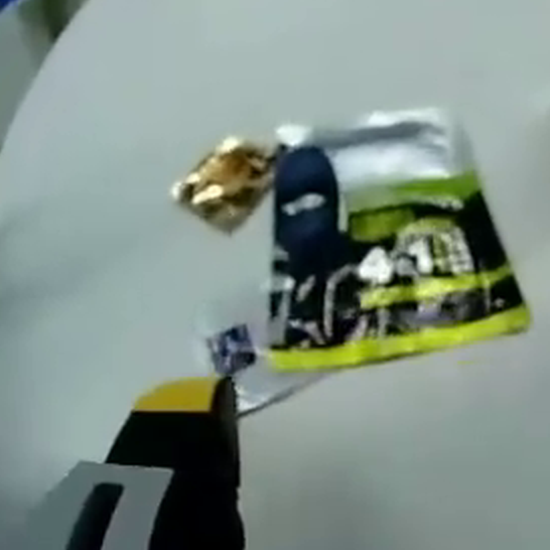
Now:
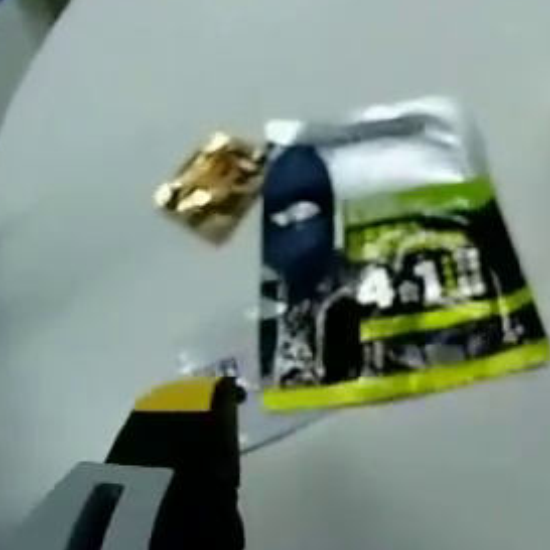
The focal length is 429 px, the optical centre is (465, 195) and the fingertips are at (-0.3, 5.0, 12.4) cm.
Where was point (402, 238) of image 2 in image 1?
[398, 224]
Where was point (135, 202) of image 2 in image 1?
[151, 194]
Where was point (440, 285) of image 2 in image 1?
[431, 262]
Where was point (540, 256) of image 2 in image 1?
[521, 239]
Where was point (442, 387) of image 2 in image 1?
[435, 348]
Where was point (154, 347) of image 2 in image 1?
[167, 322]
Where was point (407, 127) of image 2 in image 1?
[404, 132]
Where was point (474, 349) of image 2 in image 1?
[462, 315]
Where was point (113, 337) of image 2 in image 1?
[126, 314]
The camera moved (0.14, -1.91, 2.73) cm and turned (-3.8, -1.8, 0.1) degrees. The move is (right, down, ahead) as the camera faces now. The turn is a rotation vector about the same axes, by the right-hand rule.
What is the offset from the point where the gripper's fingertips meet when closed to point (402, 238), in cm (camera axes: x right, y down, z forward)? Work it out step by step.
Match in image 1: (398, 224)
Lens distortion: small
Without the rotation = (398, 224) rotated by (3.8, 1.8, -0.1) degrees = (412, 196)
Shift in y = 196 - 238 = -42 px
Pixels from centre = 196 - 195 = 1 px
Depth = (focal length * move down - pixels from centre * move ahead) / shift = (429 * (-1.91) - 1 * 2.73) / (-42) = (-819.39 - 2.73) / (-42) = -822.12 / (-42) = 19.6 cm
Right of the camera = (x - centre x) * depth / focal length = (402 - 465) * 19.6 / 429 = -2.9 cm
Down from the camera = (y - centre y) * depth / focal length = (238 - 195) * 19.6 / 429 = 2.0 cm
From the fingertips = (right, down, depth) - fingertips = (-2.9, 2.0, 19.6) - (-0.3, 5.0, 12.4) = (-2.6, -3.0, 7.2) cm
Would the fingertips close on that exact spot? no
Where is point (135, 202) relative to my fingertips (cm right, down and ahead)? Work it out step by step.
Match in image 1: (151, 194)
Lens distortion: too large to triangulate
Estimated depth ≈ 20.5 cm
Right of the camera ≈ -20.2 cm
Down from the camera ≈ 0.4 cm
From the fingertips = (right, down, depth) - fingertips = (-20.2, 0.4, 20.5) - (-0.3, 5.0, 12.4) = (-19.9, -4.6, 8.1) cm
Would the fingertips close on that exact spot? no
